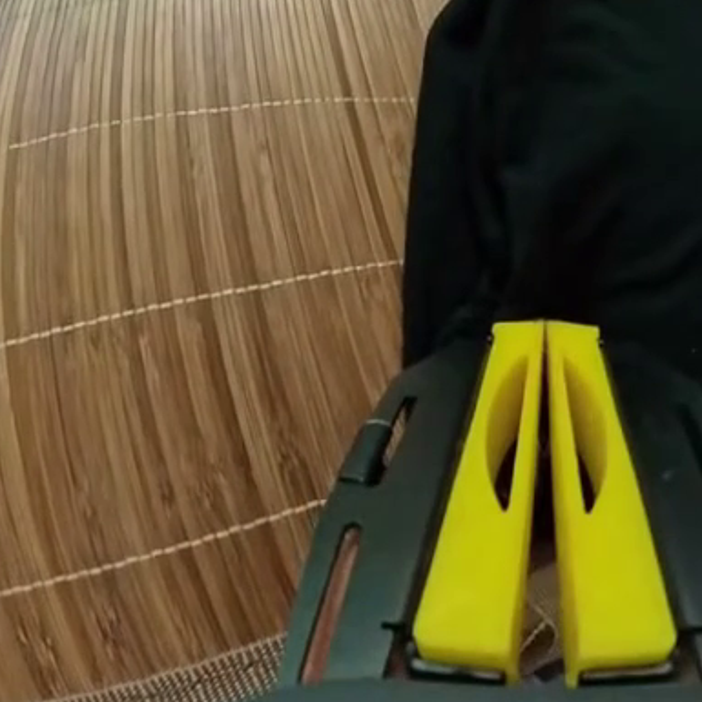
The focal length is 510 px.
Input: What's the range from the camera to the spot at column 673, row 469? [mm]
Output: 72 millimeters
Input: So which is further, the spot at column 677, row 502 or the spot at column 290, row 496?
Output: the spot at column 290, row 496
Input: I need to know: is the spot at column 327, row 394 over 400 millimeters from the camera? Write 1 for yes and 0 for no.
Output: 0
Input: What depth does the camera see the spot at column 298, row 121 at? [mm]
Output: 189 millimeters
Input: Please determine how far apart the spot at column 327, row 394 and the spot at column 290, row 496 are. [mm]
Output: 33 millimeters
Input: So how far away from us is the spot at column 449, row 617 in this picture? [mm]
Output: 64 millimeters
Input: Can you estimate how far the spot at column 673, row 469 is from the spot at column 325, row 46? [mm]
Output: 206 millimeters
